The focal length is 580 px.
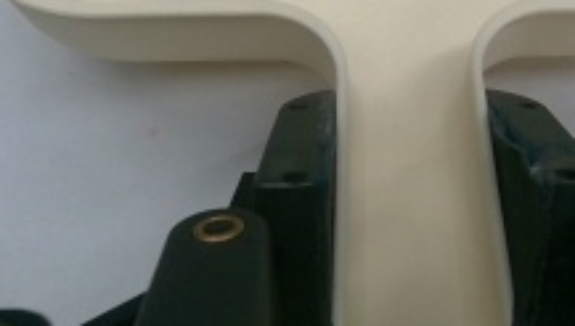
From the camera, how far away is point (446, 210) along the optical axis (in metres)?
0.100

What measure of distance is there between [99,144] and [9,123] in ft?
0.078

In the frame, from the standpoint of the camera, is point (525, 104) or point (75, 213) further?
point (75, 213)

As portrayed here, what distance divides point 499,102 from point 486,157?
0.44 inches

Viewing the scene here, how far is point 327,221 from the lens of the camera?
0.080m

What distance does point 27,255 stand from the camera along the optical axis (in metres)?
0.133

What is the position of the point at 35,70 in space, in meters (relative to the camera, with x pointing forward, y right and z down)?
(0.152, -0.060, -0.022)

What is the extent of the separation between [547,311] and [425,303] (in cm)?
2.3

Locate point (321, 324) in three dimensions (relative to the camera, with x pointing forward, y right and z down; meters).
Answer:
(0.081, 0.005, 0.023)

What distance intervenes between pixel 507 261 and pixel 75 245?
0.091 metres

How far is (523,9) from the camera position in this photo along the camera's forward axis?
3.76 inches

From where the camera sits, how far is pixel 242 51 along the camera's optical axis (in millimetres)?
114

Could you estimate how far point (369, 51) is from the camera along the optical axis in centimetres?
11.7

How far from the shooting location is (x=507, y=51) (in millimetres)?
105

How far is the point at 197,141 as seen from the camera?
0.136m

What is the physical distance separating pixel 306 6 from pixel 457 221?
0.057m

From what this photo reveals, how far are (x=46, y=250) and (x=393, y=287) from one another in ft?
0.257

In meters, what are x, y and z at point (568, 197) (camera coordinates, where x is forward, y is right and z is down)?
(0.071, 0.037, 0.004)

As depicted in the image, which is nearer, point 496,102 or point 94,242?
point 496,102

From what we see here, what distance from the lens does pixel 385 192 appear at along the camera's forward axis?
0.339 feet

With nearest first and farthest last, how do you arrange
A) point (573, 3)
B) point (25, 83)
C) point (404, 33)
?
point (573, 3), point (404, 33), point (25, 83)

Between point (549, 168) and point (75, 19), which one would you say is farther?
point (75, 19)

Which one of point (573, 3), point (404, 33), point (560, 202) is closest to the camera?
point (560, 202)
